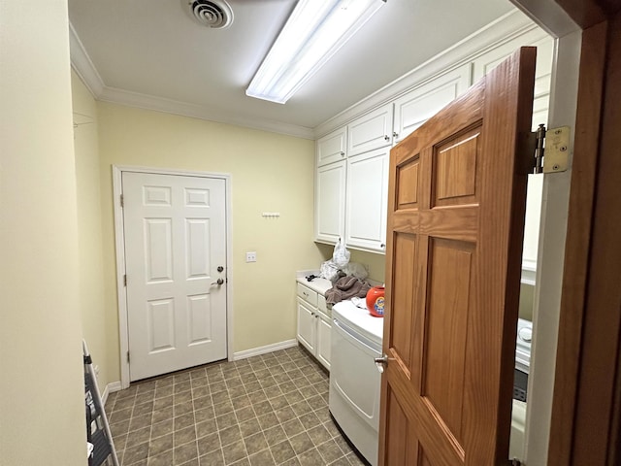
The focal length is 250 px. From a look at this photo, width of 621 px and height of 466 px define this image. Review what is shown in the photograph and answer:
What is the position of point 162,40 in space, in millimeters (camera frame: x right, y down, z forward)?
(-879, -1145, 1472)

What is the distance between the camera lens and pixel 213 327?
2619mm

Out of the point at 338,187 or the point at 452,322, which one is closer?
the point at 452,322

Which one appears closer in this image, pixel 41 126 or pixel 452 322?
pixel 41 126

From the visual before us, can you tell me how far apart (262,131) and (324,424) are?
109 inches

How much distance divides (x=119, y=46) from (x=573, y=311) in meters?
2.38

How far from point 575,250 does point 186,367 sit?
302 centimetres

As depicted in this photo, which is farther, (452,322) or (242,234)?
(242,234)

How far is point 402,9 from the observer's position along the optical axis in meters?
1.19

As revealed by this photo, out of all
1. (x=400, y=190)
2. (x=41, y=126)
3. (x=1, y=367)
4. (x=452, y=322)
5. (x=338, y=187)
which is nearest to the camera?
(x=1, y=367)

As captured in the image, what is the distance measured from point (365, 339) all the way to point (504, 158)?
4.20 ft

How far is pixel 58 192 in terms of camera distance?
653 mm

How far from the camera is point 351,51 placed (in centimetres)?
151

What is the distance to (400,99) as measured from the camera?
1.84 metres

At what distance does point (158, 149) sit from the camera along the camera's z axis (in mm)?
2283

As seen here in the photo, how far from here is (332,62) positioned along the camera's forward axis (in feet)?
5.36

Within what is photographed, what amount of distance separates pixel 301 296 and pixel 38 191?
2.53 m

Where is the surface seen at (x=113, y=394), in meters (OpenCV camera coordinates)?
(-1.74, 1.42, 2.18)

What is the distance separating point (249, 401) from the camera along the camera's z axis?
211 cm

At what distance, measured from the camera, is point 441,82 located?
1.56 meters

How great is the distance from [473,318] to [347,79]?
1.81m

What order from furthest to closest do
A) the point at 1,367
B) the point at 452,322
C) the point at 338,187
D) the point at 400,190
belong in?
1. the point at 338,187
2. the point at 400,190
3. the point at 452,322
4. the point at 1,367

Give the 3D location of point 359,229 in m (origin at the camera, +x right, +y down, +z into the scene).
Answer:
(0.45, -0.03, 2.25)
